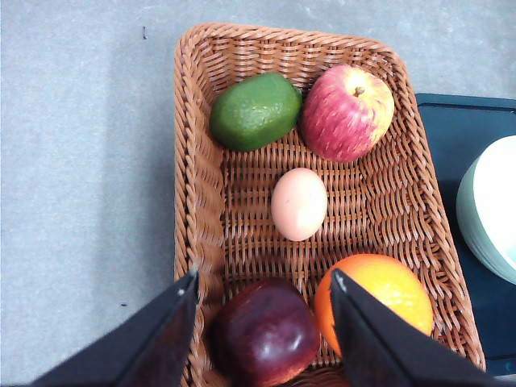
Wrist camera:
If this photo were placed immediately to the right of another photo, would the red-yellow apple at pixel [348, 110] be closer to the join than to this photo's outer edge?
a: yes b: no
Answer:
b
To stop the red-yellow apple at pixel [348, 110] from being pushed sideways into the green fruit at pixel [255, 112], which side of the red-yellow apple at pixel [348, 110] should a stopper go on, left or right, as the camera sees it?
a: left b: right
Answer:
a
